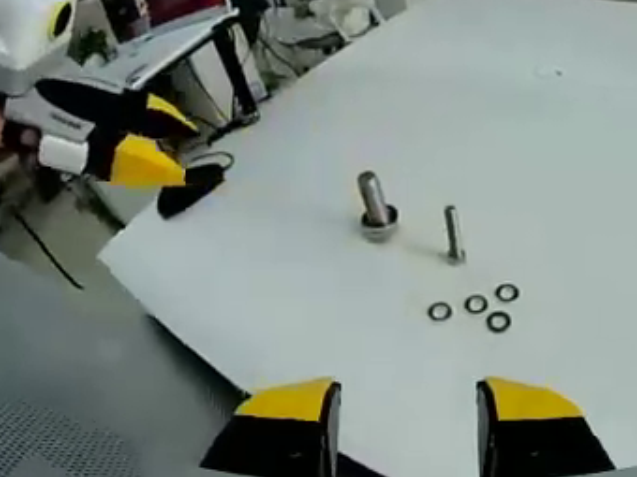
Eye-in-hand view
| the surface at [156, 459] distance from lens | 29.4 cm. |
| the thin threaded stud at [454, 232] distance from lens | 30.6 cm. |
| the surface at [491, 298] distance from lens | 28.9 cm. |
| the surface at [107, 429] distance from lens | 33.2 cm. |
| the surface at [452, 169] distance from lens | 41.3 cm. |
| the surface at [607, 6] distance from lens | 65.0 cm. |
